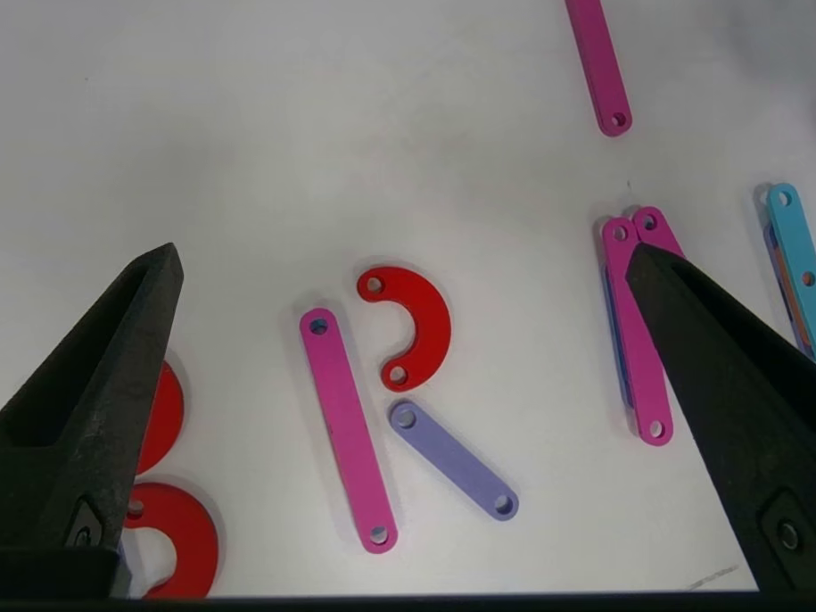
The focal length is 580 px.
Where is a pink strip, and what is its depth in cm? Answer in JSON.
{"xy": [340, 403], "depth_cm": 30.2}
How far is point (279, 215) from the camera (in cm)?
31.8
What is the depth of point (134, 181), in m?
0.31
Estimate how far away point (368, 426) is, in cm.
31.2
